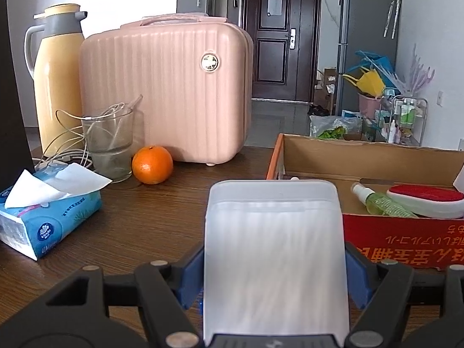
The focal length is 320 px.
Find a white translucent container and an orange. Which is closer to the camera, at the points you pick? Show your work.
White translucent container: pixel (276, 277), depth ≈ 12.1 cm
Orange: pixel (151, 163), depth ≈ 43.6 cm
Depths: 12.1 < 43.6
Closer: white translucent container
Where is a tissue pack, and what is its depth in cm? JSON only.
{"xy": [32, 229], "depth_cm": 25.7}
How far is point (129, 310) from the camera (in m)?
0.230
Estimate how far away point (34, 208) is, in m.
0.272
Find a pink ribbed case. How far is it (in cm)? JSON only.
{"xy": [189, 64], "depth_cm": 44.4}
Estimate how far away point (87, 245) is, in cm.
30.8
